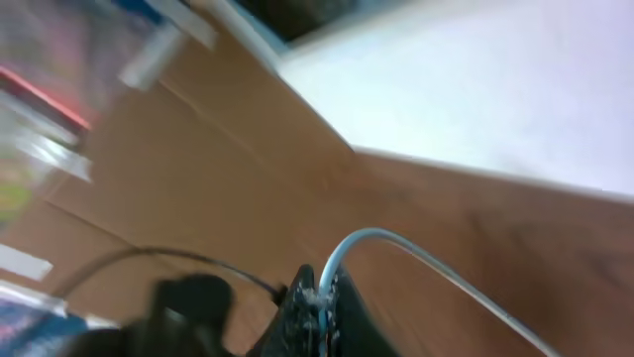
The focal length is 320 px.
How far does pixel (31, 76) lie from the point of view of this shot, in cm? About 74.9 cm.
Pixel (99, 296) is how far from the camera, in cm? About 83.1 cm.
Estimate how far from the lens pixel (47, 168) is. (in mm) About 784 mm.
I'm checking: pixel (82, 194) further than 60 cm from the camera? Yes.
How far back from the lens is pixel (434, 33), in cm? About 41.9 cm.
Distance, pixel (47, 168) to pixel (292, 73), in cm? About 65.6 cm.
